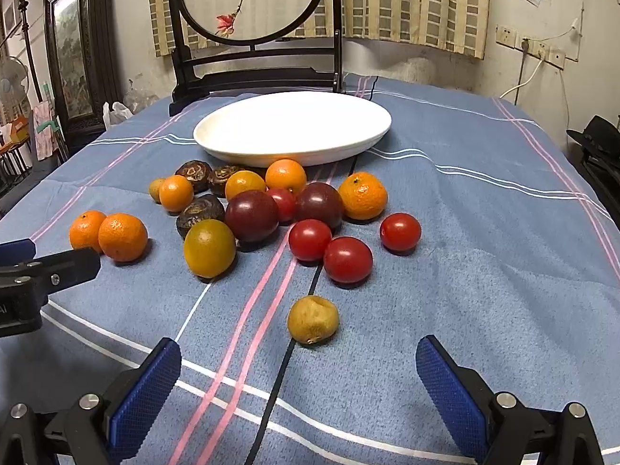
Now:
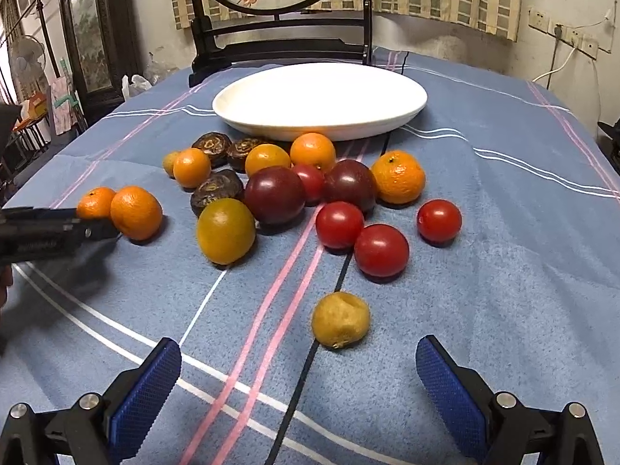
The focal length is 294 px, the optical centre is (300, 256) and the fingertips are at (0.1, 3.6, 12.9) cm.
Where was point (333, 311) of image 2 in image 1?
[305, 311]
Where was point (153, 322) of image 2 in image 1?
[145, 331]
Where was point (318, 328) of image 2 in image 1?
[293, 328]
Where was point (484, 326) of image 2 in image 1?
[445, 321]
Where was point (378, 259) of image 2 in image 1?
[345, 267]
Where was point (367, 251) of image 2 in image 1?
[334, 260]
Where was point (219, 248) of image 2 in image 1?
[204, 263]
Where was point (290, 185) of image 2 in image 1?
[266, 207]
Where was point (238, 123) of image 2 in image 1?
[217, 151]
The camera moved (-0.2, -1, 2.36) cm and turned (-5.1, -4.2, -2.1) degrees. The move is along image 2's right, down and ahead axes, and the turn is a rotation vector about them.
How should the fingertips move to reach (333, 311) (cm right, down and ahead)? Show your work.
Same point in image 1: (305, 311)
Lens distortion: small
With the camera's turn undone = (305, 311) rotated by (5.1, 4.2, 2.1) degrees = (325, 285)
Parallax in y = 285 − 311 = -26 px
Pixels from centre = 285 − 256 = 29 px
Depth = (focal length × move down − pixels from centre × move ahead) / parallax = (294 × (-1) − 29 × 2.36) / (-26) = (-294 − 68.44) / (-26) = -362.44 / (-26) = 13.9 cm
Right of the camera = (x − centre x) × depth / focal length = (333 − 300) × 13.9 / 294 = 1.6 cm
Down from the camera = (y − centre y) × depth / focal length = (311 − 256) × 13.9 / 294 = 2.6 cm
From the fingertips = (right, down, depth) − fingertips = (1.6, 2.6, 13.9) − (0.1, 3.6, 12.9) = (1.5, -1.0, 1.0) cm
Would closing now pinch that exact spot? maybe
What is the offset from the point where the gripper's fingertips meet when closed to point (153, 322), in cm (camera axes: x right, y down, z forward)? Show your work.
Same point in image 1: (145, 331)
Lens distortion: noticeable, but triangulation still works here
With the camera's turn undone = (145, 331) rotated by (5.1, 4.2, 2.1) degrees = (172, 297)
Parallax in y = 297 − 322 = -25 px
Pixels from centre = 297 − 256 = 41 px
Depth = (focal length × move down − pixels from centre × move ahead) / parallax = (294 × (-1) − 41 × 2.36) / (-25) = (-294 − 96.76) / (-25) = -390.76 / (-25) = 15.6 cm
Right of the camera ≈ -8.7 cm
Down from the camera ≈ 3.9 cm
From the fingertips = (right, down, depth) − fingertips = (-8.7, 3.9, 15.6) − (0.1, 3.6, 12.9) = (-8.8, 0.3, 2.7) cm
Would closing now pinch that exact spot? no
